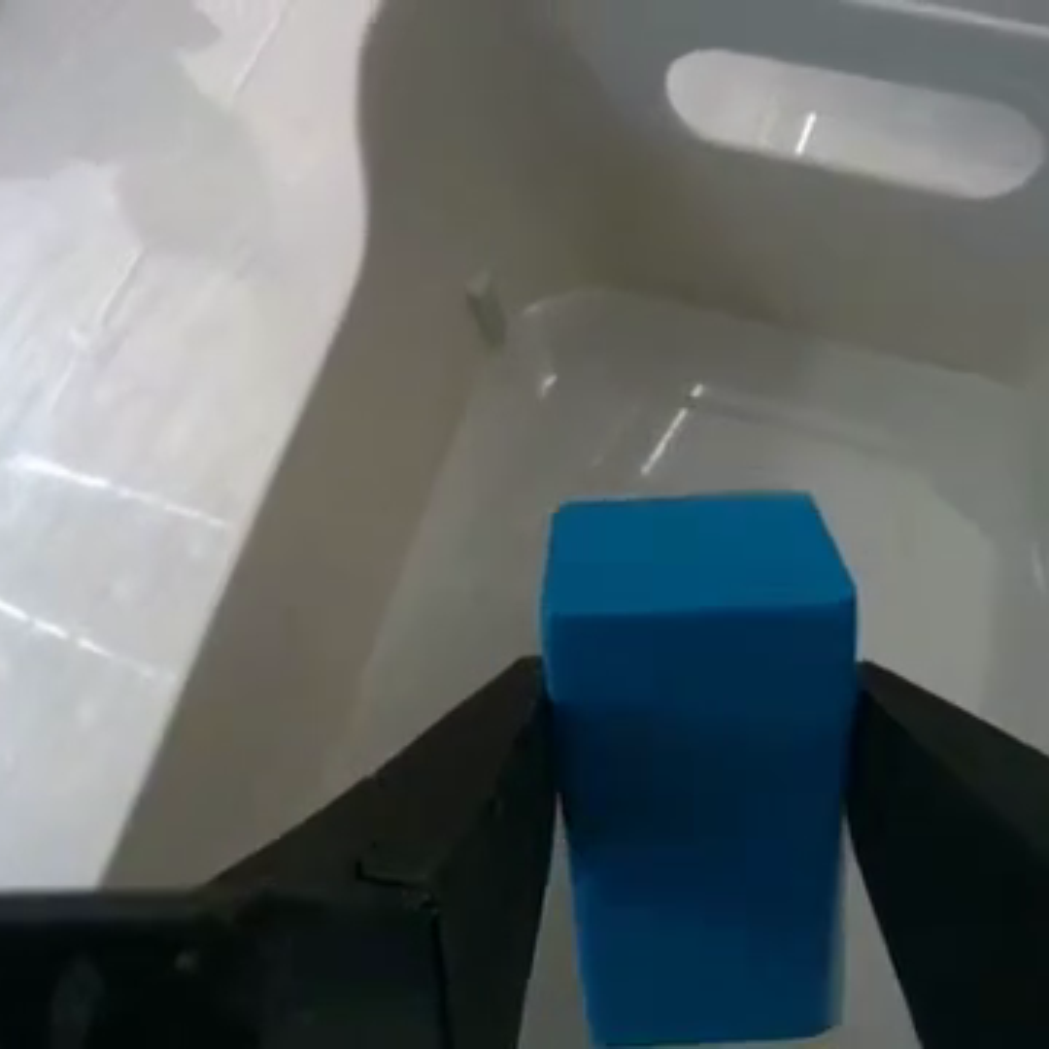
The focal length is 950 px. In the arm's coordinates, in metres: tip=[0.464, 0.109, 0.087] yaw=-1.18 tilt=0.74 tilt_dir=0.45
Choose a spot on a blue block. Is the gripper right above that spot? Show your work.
Blue block: pixel (694, 741)
Spot straight below the gripper: (702, 698)
Gap right in the image ≈ -0.001 m
Gap up in the image ≈ -0.007 m
Image right, in the arm's axes = (cos(yaw), sin(yaw)) = (cos(-1.18), sin(-1.18)) = (0.381, -0.925)
Image up, in the arm's axes = (-sin(yaw), cos(yaw)) = (0.925, 0.381)
Move = gap right × image right + gap up × image up = -0.001 × (0.381, -0.925) + (-0.007) × (0.925, 0.381) = (-0.007, -0.002) m
New position = tip + move = (0.464, 0.109) + (-0.007, -0.002) = (0.457, 0.107) m
Distance to move = √((-0.007)² + (-0.002)²) = 0.007 m
Lined up (within 0.02 m)? 0.007 < 0.02, so yes
